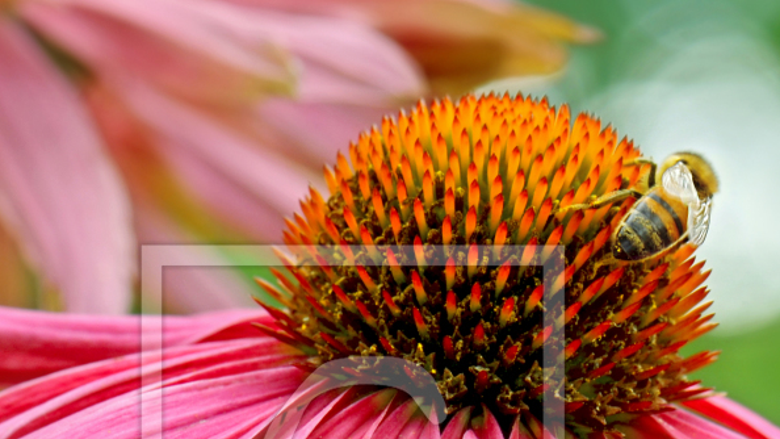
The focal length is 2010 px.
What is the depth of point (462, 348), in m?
0.178
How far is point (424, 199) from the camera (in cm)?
18.6
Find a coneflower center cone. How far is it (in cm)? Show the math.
Location: (483, 268)
Edges: (305, 205), (705, 331)
Size in pixels = √((705 - 305)² + (331 - 205)²) = 419 px
True size ≈ 3.8 cm
Depth = focal length · true size / size in pixels = 2010 · 3.8 / 419 = 18.2 cm
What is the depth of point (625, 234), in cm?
18.0
